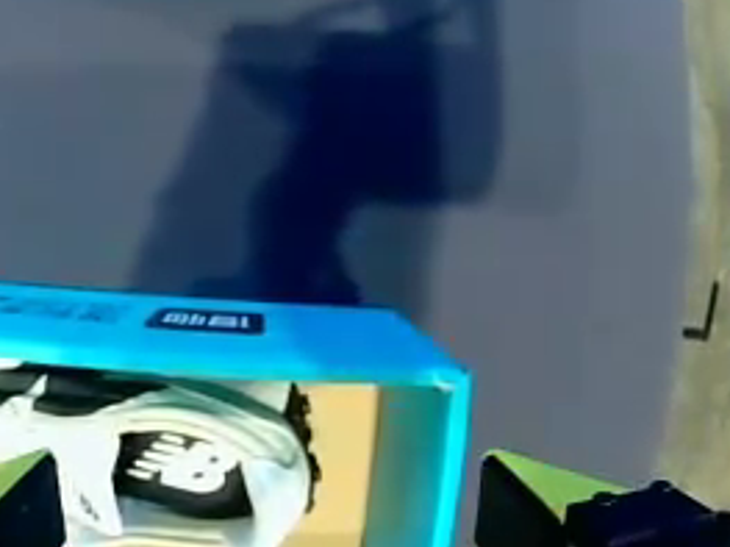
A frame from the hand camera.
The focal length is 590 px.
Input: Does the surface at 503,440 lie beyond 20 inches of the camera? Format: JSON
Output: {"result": false}
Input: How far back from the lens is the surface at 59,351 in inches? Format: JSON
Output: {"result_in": 8.1}
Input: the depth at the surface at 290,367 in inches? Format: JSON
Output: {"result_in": 8.6}
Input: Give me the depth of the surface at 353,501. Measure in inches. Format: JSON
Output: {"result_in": 14.8}
